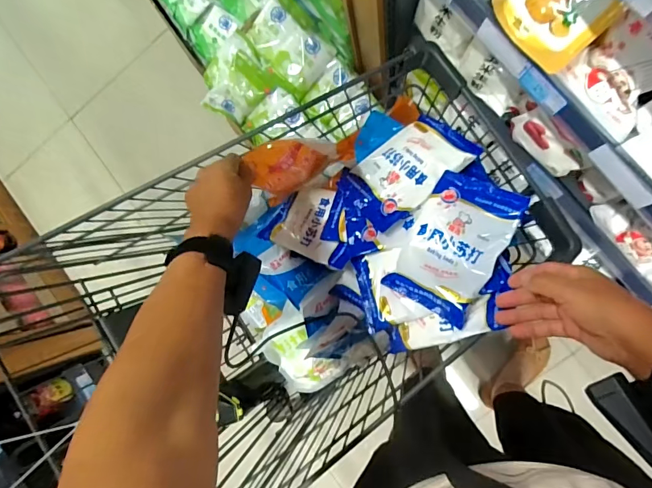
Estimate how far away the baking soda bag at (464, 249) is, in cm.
55.0
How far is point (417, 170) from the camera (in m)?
0.613
